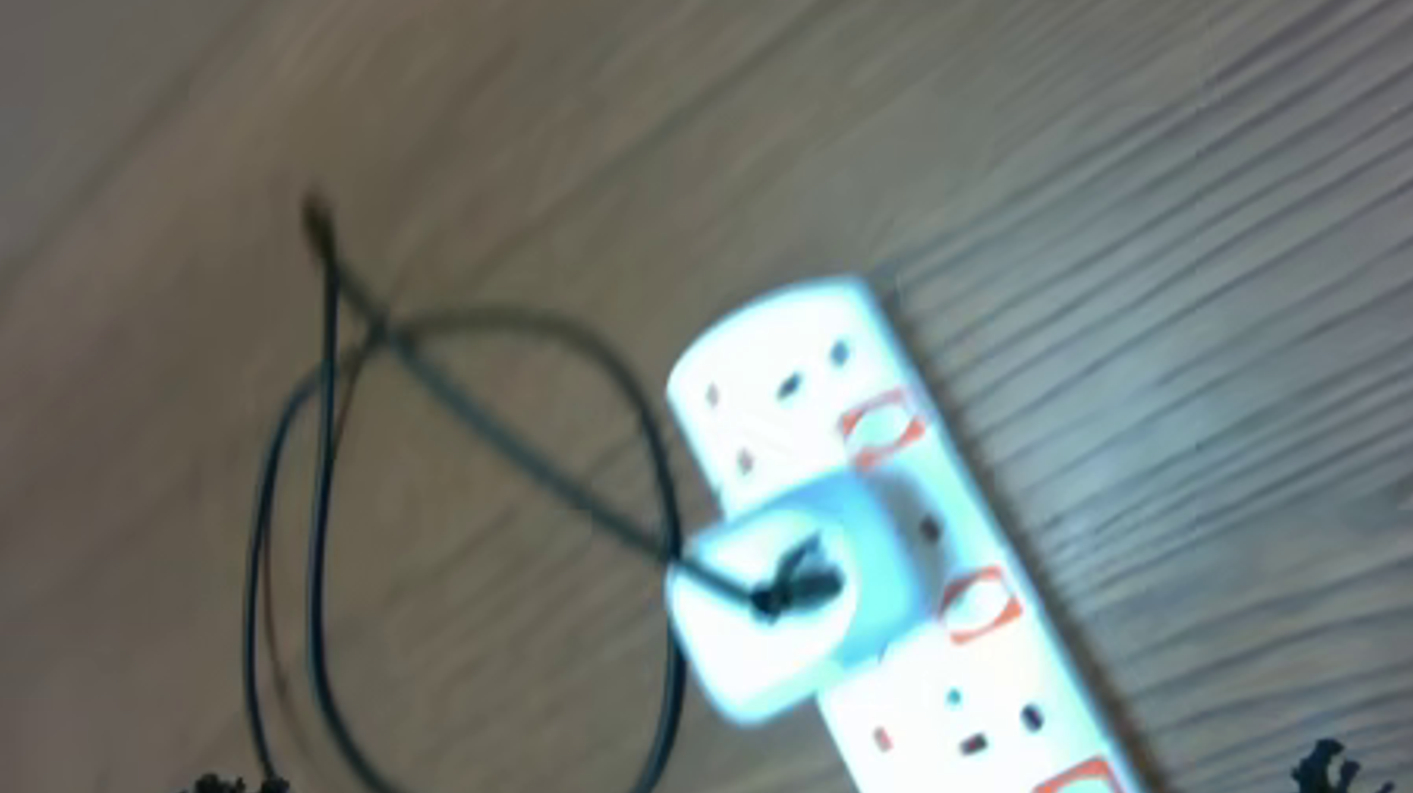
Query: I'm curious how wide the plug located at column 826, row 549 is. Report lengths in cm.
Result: Roughly 5 centimetres
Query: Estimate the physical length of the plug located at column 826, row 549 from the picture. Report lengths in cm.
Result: Roughly 6 centimetres
